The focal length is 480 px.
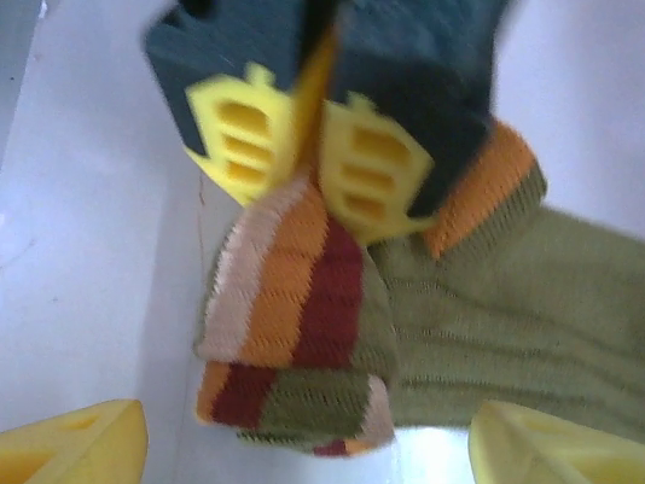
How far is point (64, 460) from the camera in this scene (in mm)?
65

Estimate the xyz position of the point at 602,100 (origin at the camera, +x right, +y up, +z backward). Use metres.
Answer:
(0.122, 0.062, -0.213)

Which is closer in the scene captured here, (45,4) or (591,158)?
(45,4)

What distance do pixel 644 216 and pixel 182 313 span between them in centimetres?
18.6

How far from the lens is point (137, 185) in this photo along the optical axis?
135 millimetres

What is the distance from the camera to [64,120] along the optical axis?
0.438 ft

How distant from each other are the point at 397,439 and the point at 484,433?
0.054m

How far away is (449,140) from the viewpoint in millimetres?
70

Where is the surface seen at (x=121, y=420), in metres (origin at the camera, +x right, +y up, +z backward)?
(-0.035, -0.031, -0.081)

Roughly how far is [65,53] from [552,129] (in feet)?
0.591

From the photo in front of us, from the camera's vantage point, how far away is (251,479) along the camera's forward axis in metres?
0.120

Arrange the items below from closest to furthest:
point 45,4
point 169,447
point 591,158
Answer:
point 169,447 < point 45,4 < point 591,158

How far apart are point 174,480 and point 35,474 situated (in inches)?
2.38

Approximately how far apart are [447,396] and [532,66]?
0.479 feet

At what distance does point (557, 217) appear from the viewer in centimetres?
17.3

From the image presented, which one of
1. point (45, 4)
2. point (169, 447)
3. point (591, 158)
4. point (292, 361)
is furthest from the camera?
point (591, 158)

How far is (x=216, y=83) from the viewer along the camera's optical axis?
0.074 meters

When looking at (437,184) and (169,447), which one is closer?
(437,184)

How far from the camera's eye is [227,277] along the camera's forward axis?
0.102 meters

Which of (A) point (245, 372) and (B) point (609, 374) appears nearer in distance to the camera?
(A) point (245, 372)

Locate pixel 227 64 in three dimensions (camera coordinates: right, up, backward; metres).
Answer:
(-0.014, 0.026, -0.071)

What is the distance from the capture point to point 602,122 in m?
0.209

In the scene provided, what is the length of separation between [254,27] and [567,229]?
14.6cm
